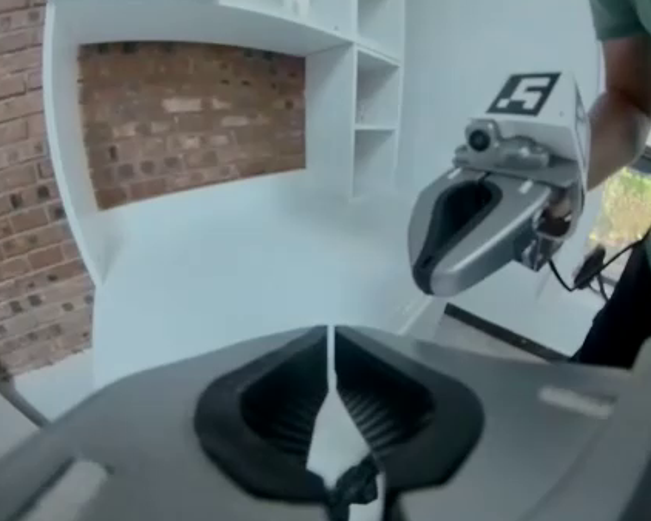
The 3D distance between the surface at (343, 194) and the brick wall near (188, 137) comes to 54.4 cm.
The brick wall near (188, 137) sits 59.3 cm from the camera.
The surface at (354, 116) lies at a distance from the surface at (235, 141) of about 41.7 cm.
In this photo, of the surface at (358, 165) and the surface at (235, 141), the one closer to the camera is the surface at (235, 141).
